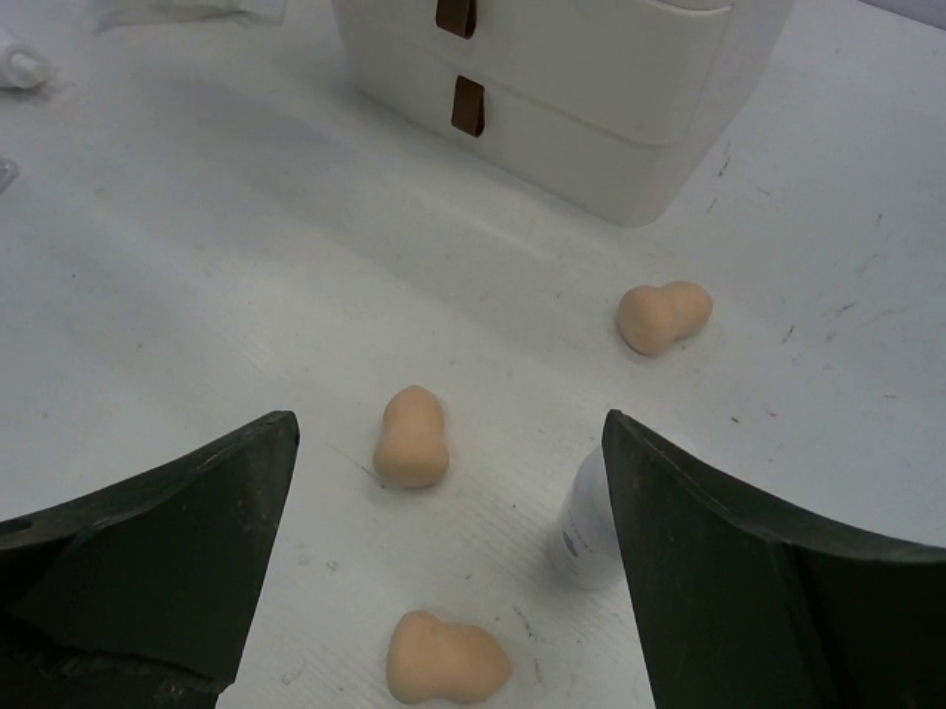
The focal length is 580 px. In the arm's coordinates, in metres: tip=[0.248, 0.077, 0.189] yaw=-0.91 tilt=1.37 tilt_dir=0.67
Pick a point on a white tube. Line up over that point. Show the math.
White tube: at (590, 523)
Going straight down, the gripper lands at: (470, 549)
Offset right in the picture ~ 0.043 m
Offset up in the picture ~ -0.013 m (as if seen from straight overhead; perspective puts the point's pixel above the landing spot)
Picture right, in the arm's axes = (cos(yaw), sin(yaw)) = (cos(-0.91), sin(-0.91)) = (0.614, -0.790)
Picture up, in the arm's axes = (-sin(yaw), cos(yaw)) = (0.790, 0.614)
Move = offset right * picture right + offset up * picture up = 0.043 * (0.614, -0.790) + (-0.013) * (0.790, 0.614) = (0.016, -0.042) m
Goal = tip + move = (0.248, 0.077) + (0.016, -0.042) = (0.264, 0.035) m
Length of the move = sqrt(0.016**2 + (-0.042)**2) = 0.045 m
Lined up before the move (within 0.02 m)? 0.045 >= 0.02, so no
